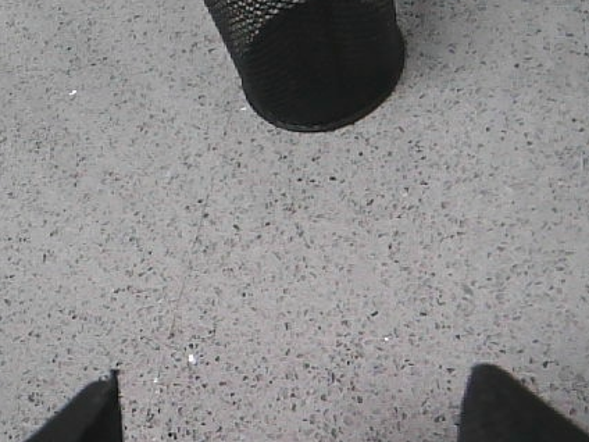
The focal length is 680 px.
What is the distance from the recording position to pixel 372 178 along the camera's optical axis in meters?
0.306

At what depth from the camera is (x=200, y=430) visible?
271 millimetres

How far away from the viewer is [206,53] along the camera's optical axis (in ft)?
1.199

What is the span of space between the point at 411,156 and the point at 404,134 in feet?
0.041

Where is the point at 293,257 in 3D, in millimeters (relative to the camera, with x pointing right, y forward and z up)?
(0, 297, -16)

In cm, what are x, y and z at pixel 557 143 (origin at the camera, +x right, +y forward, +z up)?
(11.2, 29.2, 3.3)

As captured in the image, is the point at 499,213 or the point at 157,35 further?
the point at 157,35

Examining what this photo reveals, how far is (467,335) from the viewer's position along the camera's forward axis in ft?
0.866

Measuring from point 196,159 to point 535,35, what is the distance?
17.0 centimetres

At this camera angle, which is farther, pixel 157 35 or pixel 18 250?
pixel 157 35

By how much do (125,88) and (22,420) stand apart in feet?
0.578

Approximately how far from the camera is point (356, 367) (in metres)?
0.268

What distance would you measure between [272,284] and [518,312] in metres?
0.101

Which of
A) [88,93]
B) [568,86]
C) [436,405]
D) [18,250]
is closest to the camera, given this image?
[436,405]

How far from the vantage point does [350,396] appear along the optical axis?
0.865 feet

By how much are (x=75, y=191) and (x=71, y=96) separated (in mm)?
62

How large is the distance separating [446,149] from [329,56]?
66 mm

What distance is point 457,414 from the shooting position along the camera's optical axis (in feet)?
0.824

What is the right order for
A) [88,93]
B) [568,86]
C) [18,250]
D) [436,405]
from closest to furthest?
1. [436,405]
2. [568,86]
3. [18,250]
4. [88,93]

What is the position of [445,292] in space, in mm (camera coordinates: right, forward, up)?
(61, 274, -29)

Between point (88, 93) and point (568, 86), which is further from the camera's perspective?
point (88, 93)

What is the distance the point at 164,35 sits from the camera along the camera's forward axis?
37.9 cm

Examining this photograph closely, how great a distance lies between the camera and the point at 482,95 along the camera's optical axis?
0.312m
